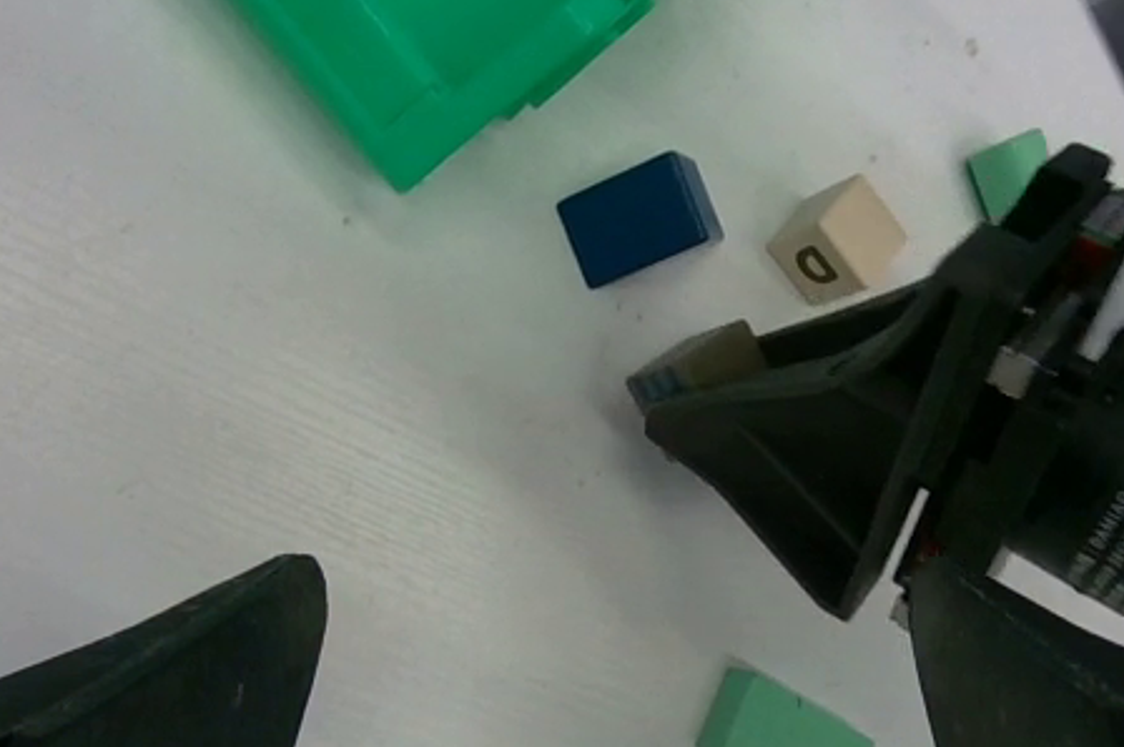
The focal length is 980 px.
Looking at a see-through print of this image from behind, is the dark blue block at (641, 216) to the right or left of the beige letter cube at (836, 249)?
right
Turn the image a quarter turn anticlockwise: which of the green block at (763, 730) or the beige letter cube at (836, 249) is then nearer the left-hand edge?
the beige letter cube
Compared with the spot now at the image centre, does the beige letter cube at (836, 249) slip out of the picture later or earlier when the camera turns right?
later
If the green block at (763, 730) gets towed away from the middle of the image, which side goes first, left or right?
right
